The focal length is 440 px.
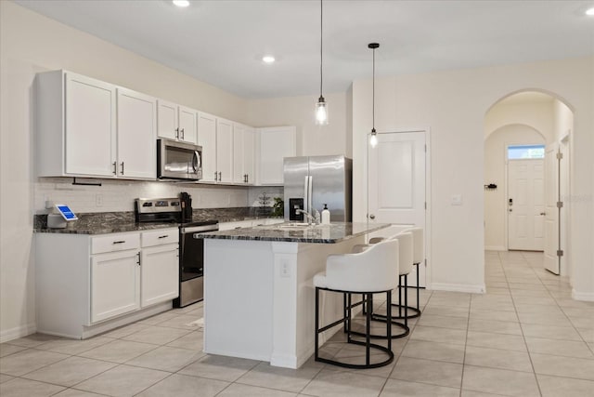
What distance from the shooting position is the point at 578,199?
5.12 m

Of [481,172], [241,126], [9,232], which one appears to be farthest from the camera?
[241,126]

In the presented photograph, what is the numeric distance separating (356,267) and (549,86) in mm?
3917

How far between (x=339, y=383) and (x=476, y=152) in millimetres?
3795

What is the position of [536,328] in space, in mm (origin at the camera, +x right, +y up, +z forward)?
(2147, -1163, 3924)

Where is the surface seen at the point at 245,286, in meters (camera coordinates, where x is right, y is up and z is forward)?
(-0.37, -0.64, 3.17)

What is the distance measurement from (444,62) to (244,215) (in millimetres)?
3774

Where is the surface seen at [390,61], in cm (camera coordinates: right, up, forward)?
(111, 163, 523)

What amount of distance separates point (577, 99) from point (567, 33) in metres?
1.07

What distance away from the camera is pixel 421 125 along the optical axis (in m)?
5.71

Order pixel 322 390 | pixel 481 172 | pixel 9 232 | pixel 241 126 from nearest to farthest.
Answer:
pixel 322 390, pixel 9 232, pixel 481 172, pixel 241 126

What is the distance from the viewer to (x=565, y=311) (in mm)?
4488

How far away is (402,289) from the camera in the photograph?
5.87 m

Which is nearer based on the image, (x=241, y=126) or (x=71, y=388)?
(x=71, y=388)

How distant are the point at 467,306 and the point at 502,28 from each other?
285 cm

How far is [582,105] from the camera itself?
5.13 metres

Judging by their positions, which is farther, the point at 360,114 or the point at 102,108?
the point at 360,114

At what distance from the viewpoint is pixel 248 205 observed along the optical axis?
7324 millimetres

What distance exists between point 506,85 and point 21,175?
5327 mm

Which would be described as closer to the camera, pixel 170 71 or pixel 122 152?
pixel 122 152

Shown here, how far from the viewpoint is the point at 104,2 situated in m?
3.67

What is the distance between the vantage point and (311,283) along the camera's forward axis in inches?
129

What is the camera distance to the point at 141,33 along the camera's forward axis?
14.2 feet
